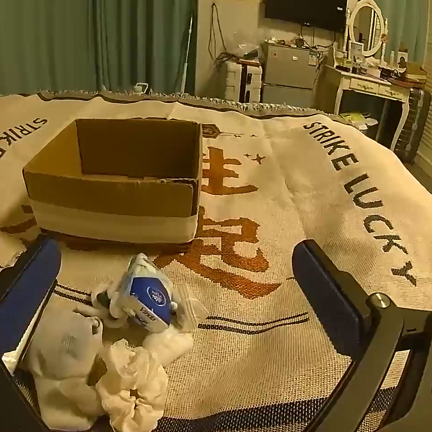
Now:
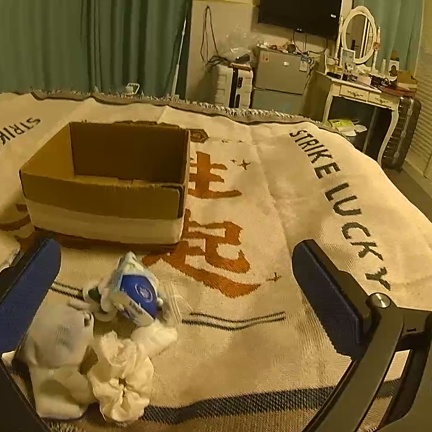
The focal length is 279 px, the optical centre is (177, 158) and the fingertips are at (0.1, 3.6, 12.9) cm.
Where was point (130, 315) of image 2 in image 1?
[142, 321]
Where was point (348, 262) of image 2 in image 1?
[372, 257]
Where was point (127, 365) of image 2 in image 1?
[139, 376]
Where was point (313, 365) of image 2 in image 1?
[341, 370]
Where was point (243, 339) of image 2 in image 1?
[264, 344]
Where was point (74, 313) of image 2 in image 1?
[81, 320]
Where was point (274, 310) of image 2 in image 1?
[296, 311]
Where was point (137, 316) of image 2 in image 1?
[149, 322]
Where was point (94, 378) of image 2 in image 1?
[103, 389]
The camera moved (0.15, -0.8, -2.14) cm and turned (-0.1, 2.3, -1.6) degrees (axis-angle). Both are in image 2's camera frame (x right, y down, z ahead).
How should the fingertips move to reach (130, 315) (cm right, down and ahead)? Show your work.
Same point in image 1: (142, 321)
Lens distortion: too large to triangulate
Estimated depth ≈ 23.5 cm
Right of the camera ≈ -4.5 cm
Down from the camera ≈ 15.1 cm
From the fingertips = (right, down, depth) - fingertips = (-4.5, 15.1, 23.5) - (0.1, 3.6, 12.9) = (-4.6, 11.5, 10.6) cm
Between the fingers? no
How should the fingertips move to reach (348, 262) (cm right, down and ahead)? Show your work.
Same point in image 1: (372, 257)
Lens distortion: too large to triangulate
Estimated depth ≈ 26.9 cm
Right of the camera ≈ 20.4 cm
Down from the camera ≈ 12.4 cm
From the fingertips = (right, down, depth) - fingertips = (20.4, 12.4, 26.9) - (0.1, 3.6, 12.9) = (20.3, 8.8, 14.0) cm
Between the fingers? no
